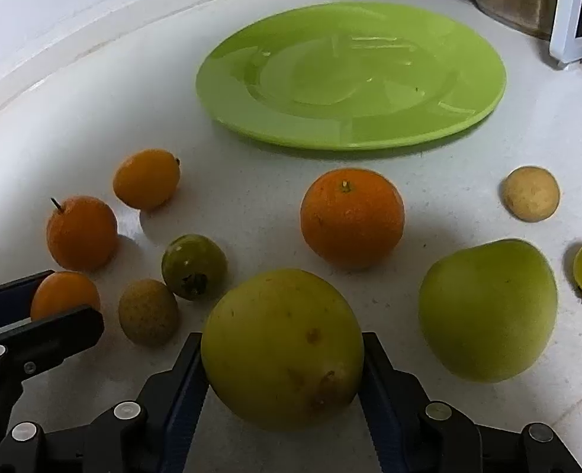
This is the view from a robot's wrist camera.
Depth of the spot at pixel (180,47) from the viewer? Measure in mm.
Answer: Approx. 338 mm
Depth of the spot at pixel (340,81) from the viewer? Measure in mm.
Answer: Approx. 234 mm
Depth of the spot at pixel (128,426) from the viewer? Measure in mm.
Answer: Approx. 67 mm
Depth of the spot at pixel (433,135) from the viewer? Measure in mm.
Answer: Approx. 168 mm
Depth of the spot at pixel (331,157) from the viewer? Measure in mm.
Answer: Approx. 196 mm
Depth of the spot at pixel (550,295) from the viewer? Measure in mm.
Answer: Approx. 87 mm
